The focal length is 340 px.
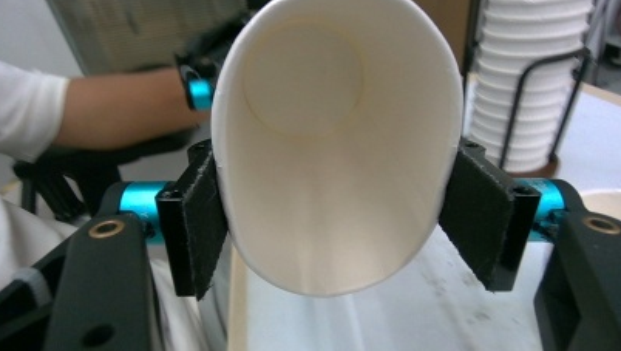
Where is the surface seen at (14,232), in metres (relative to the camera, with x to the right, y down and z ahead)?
(-0.249, 0.048, 0.277)

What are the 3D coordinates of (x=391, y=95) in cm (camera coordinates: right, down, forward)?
(3.0, -2.9, 12.3)

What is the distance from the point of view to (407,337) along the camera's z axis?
223 millimetres

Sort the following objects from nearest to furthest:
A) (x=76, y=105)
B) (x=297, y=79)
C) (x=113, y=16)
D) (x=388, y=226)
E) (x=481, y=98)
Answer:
(x=388, y=226), (x=297, y=79), (x=481, y=98), (x=76, y=105), (x=113, y=16)

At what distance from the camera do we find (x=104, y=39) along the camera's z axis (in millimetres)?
2129

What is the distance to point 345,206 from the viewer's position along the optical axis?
0.13 meters

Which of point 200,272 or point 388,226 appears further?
point 388,226

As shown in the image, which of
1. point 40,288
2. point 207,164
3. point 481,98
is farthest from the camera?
point 481,98

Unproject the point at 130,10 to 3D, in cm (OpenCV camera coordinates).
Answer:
(-112.7, -103.5, 207.5)

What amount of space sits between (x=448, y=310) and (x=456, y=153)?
0.595ft

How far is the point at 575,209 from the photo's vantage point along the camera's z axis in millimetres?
79

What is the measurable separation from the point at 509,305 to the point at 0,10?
2612mm

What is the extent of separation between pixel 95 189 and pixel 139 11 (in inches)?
82.66

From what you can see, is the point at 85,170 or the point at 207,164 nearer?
the point at 207,164

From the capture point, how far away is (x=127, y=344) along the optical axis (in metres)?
0.04

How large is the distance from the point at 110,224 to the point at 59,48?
2.58 metres

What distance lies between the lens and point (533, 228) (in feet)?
0.26

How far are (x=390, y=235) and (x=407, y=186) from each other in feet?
0.06

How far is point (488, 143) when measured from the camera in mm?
340

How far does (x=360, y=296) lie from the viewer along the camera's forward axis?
255 mm

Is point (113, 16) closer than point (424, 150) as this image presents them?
No

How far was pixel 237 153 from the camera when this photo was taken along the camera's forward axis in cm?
9.8

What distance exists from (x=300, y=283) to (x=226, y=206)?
3.2 cm
